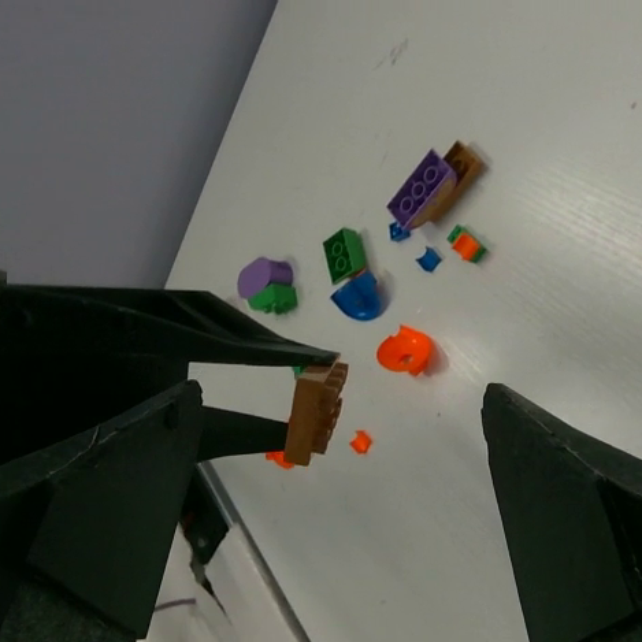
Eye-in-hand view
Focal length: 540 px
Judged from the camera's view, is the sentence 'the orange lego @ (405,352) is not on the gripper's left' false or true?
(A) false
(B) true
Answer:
(B) true
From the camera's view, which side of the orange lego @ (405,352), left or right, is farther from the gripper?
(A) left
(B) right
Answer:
(B) right
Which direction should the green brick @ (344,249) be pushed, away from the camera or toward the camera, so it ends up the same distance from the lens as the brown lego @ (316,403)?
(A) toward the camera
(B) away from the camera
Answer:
(A) toward the camera
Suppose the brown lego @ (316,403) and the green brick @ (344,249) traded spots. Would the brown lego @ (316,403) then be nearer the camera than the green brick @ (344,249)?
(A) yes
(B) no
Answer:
(B) no
